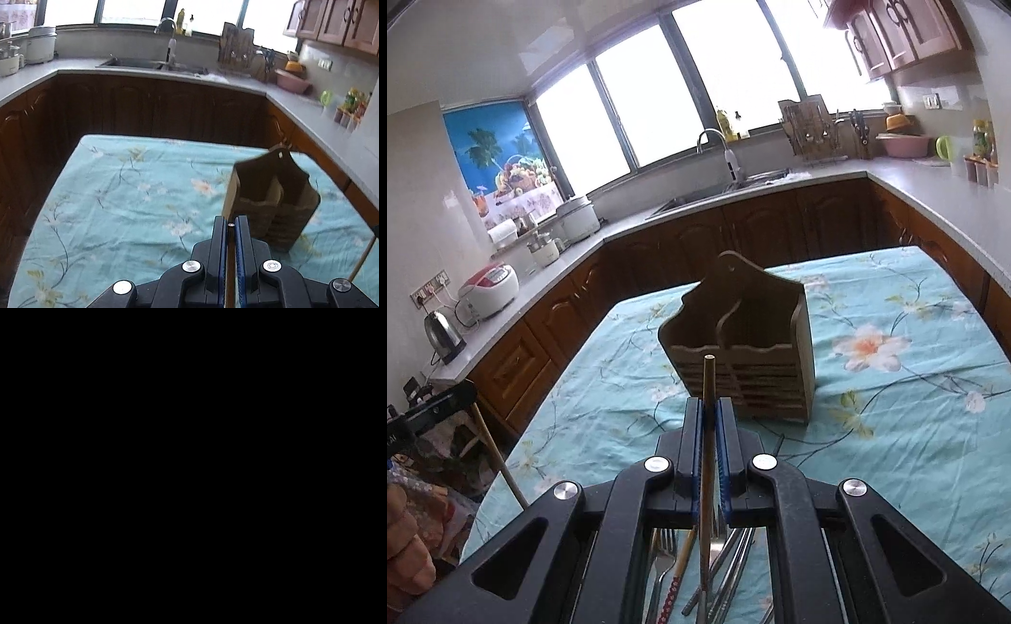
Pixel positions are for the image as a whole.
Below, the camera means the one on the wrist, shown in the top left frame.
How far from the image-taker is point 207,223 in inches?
16.70

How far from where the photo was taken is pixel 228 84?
4.517 ft

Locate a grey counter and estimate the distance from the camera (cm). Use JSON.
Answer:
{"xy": [140, 71], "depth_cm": 131.5}

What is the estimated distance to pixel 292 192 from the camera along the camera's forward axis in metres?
0.375

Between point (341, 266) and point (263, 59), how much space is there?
1701 millimetres

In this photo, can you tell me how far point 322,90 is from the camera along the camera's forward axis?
1.552 metres

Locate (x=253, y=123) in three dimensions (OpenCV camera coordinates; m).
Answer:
(0.450, -0.217, 1.522)

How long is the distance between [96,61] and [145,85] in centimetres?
54.6

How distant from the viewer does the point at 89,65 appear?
1360 mm

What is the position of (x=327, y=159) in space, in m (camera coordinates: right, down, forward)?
(0.542, 0.018, 0.765)

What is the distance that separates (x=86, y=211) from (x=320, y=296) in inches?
16.99

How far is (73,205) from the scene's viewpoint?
0.406 meters

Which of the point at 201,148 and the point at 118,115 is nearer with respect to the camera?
the point at 201,148

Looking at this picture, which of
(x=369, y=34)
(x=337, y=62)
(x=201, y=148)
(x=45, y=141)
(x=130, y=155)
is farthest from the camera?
(x=337, y=62)

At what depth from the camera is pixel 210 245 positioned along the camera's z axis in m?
0.089

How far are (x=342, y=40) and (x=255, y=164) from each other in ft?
3.913

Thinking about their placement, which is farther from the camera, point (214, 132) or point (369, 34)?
point (214, 132)

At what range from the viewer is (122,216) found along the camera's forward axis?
0.409 metres
